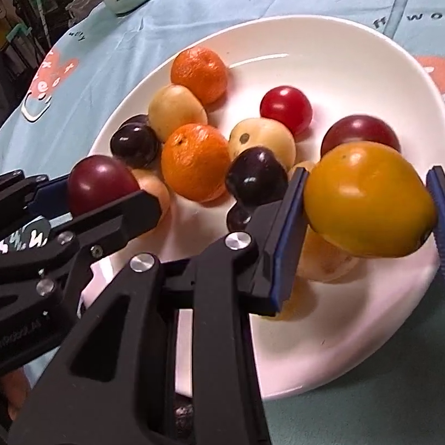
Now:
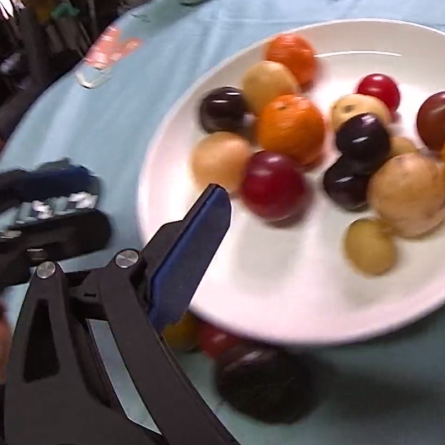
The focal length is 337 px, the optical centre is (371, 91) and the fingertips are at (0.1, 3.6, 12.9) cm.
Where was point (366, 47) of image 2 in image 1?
[280, 50]
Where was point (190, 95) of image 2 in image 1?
[110, 123]
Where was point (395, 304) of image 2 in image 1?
[314, 351]
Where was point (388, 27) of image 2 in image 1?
[301, 23]
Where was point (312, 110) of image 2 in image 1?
[212, 140]
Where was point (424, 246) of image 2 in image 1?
[343, 286]
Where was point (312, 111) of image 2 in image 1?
[211, 142]
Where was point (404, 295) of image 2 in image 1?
[324, 341]
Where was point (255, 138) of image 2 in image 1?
[161, 175]
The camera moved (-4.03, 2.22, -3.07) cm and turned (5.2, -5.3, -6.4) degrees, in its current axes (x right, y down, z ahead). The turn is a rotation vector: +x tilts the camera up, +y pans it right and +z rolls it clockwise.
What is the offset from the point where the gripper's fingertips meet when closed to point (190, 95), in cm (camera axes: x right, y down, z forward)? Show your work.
Same point in image 1: (110, 123)
Lens distortion: too large to triangulate
Depth ≈ 25.1 cm
Right of the camera ≈ -15.0 cm
Down from the camera ≈ 0.3 cm
Offset = (right, down, depth) − fingertips = (-15.0, 0.3, 25.1) − (0.1, 3.6, 12.9) = (-15.1, -3.3, 12.2) cm
If I closed now, would that point be between the fingertips? no
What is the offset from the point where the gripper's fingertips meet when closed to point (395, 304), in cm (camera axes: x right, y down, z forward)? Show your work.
Same point in image 1: (314, 351)
Lens distortion: too large to triangulate
Depth ≈ 12.8 cm
Right of the camera ≈ 1.1 cm
Down from the camera ≈ 9.5 cm
Offset = (right, down, depth) − fingertips = (1.1, 9.5, 12.8) − (0.1, 3.6, 12.9) = (1.0, 5.9, -0.1) cm
If I closed now, would that point be between the fingertips? no
